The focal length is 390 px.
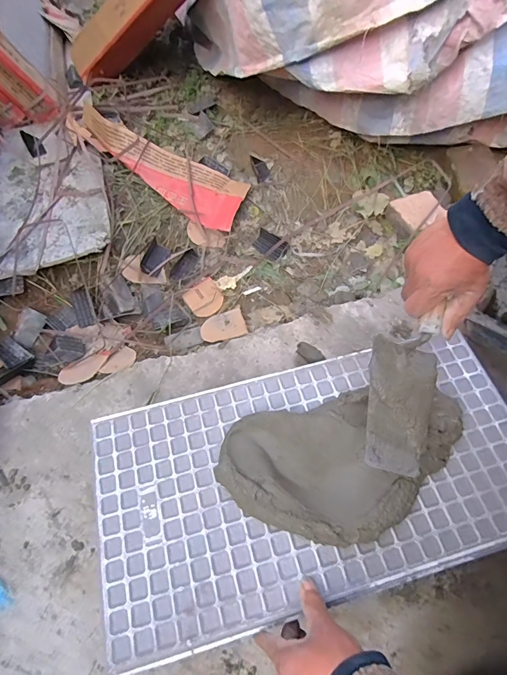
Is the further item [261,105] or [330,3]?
[261,105]

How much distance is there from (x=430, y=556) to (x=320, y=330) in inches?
17.28

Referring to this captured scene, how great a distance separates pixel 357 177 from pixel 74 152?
0.769 meters

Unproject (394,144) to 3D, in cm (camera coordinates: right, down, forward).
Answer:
(38.9, -53.0, 106.2)

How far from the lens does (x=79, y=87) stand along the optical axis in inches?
46.65

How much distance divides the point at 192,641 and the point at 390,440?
0.326 metres

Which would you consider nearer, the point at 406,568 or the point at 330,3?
the point at 406,568

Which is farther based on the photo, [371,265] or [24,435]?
[371,265]

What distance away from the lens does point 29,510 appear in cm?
63.4

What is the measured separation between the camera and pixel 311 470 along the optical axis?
1.723ft

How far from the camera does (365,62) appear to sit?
80.7 centimetres

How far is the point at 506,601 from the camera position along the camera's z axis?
577 mm

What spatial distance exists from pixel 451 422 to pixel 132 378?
555mm

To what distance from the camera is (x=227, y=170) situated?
102.9 cm

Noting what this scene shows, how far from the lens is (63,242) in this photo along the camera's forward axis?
2.829ft

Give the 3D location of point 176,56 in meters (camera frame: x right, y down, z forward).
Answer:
(-0.251, -0.915, 1.258)

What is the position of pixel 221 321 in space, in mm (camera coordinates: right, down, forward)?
(-70, -35, 854)

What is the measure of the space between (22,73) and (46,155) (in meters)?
0.211

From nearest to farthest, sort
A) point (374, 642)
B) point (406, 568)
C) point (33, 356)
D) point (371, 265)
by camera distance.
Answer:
point (406, 568) → point (374, 642) → point (33, 356) → point (371, 265)

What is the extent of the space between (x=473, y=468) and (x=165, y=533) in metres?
0.420

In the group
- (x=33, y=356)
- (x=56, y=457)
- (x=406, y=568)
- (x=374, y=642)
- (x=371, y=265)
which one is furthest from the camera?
(x=371, y=265)

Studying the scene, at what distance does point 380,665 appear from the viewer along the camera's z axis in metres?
0.354

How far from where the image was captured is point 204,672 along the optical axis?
1.748 feet
